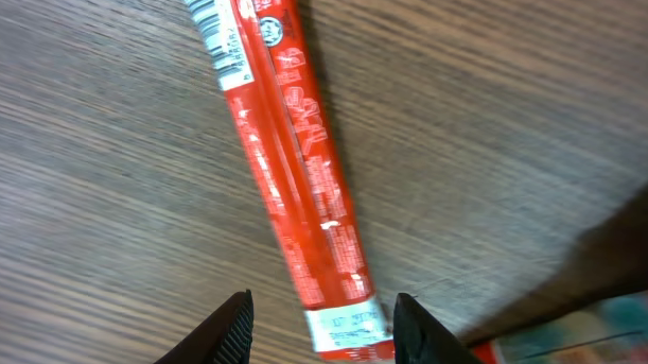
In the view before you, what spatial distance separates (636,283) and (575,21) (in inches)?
3.96

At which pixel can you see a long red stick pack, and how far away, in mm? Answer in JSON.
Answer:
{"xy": [294, 174], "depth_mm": 113}

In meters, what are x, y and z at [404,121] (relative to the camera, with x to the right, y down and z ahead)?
(0.027, -0.020, 0.116)

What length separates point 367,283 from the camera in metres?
0.126

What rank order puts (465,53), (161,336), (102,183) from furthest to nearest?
(161,336)
(102,183)
(465,53)

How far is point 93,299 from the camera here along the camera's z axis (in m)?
0.146

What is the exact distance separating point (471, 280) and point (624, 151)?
68 mm

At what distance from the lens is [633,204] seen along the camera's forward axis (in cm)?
12.0

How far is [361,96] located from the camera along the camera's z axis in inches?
4.48

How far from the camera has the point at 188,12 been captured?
108 mm

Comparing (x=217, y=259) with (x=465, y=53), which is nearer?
(x=465, y=53)

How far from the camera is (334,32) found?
108mm

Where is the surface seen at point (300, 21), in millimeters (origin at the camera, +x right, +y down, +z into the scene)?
(-7, -50, 107)

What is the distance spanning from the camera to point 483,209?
0.124m

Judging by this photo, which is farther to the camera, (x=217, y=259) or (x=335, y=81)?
(x=217, y=259)

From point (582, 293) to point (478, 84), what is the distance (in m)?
0.093

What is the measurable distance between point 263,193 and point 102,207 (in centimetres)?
6.7

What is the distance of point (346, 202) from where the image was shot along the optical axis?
118mm
